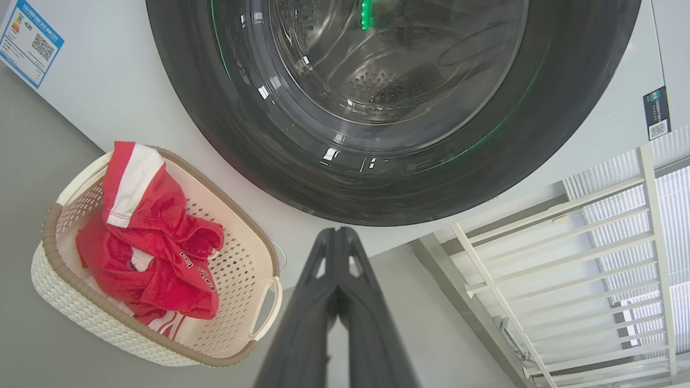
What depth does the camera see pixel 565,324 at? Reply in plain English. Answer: About 2.203 metres.
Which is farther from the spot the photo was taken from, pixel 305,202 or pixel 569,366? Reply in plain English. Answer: Pixel 569,366 is further.
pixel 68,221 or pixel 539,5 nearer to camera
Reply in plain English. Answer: It looks like pixel 539,5 is nearer.
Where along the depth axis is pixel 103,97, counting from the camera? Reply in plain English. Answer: Around 0.441 metres.
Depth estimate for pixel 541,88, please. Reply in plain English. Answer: That's 0.345 metres.
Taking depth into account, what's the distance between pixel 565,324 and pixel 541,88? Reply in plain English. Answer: My estimate is 2.557 metres.
